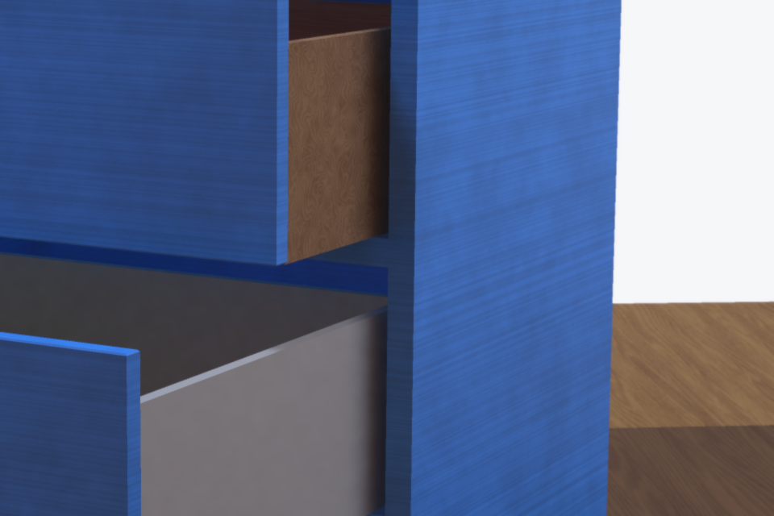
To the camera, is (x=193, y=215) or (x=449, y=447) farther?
(x=449, y=447)

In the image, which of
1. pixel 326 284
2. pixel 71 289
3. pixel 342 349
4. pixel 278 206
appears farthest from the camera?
pixel 326 284

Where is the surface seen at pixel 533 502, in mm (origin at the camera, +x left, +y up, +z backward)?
(-97, -163, -1544)

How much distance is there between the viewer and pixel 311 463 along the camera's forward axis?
1318 mm

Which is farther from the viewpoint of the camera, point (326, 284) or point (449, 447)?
point (326, 284)

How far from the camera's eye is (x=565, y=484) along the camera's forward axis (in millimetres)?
1593

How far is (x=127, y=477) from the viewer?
1.143 metres

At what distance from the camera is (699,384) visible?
5.390 m

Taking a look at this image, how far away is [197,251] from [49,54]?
142 mm

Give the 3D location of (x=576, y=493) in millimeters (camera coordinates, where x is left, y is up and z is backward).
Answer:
(-131, -164, -1612)

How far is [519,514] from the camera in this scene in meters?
1.525

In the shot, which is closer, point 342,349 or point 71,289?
point 342,349

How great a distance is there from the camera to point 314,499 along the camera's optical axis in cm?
132.5

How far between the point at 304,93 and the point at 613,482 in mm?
960

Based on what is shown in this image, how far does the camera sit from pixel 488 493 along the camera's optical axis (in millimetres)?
1477

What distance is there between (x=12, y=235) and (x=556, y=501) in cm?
44.9

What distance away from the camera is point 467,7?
4.534 feet

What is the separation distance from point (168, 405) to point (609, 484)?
102.4 centimetres

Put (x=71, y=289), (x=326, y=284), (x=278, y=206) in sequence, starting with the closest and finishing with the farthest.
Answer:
(x=278, y=206)
(x=71, y=289)
(x=326, y=284)

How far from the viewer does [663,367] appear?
5.560 metres

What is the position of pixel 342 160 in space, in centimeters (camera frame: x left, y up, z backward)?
(2.5, 5.6, -131.7)

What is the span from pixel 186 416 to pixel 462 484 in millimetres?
295

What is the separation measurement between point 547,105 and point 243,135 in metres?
0.311
